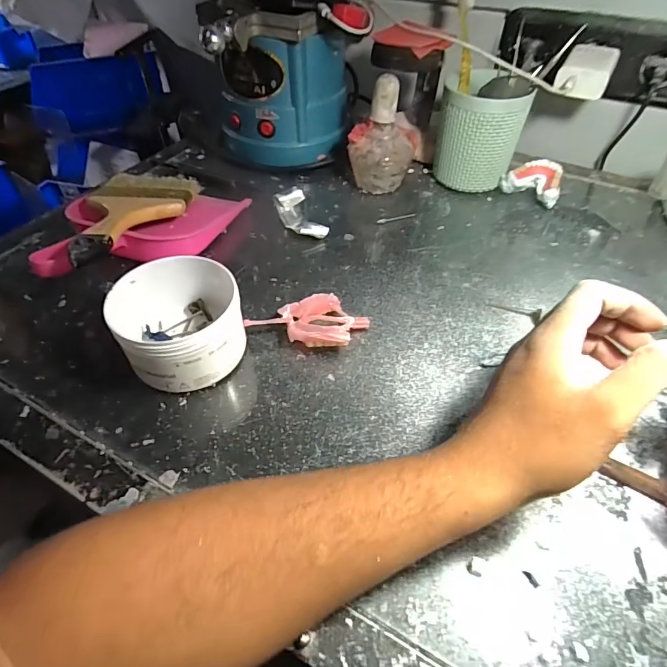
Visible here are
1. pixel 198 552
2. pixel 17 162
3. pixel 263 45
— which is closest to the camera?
pixel 198 552

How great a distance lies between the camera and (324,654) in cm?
22.4

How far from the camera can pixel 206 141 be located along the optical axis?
614 millimetres

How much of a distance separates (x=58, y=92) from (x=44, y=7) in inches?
7.19

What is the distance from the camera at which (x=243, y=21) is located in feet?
1.479

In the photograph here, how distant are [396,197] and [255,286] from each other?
22.4 cm

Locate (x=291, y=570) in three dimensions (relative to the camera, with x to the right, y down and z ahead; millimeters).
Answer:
(-19, 108, 197)

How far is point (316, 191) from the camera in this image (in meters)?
0.533

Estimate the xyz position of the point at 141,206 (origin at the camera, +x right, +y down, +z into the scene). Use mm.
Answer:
(-187, -125, 424)

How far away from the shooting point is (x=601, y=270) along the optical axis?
1.427ft

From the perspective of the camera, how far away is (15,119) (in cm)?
85.2

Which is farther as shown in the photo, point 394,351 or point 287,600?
point 394,351

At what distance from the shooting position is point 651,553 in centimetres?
25.4

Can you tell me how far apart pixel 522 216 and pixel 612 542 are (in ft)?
1.194

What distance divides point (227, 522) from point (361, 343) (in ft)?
0.637

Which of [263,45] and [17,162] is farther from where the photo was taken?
[17,162]

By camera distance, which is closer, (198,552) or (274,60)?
(198,552)

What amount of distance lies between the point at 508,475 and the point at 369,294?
0.228 m

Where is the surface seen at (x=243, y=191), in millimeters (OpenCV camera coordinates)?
(-109, -172, 524)

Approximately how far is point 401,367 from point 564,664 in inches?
7.90

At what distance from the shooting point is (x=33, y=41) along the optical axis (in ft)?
2.900

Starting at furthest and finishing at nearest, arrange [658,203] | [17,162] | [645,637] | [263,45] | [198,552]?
[17,162] > [658,203] > [263,45] > [645,637] > [198,552]

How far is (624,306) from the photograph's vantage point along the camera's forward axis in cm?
25.0
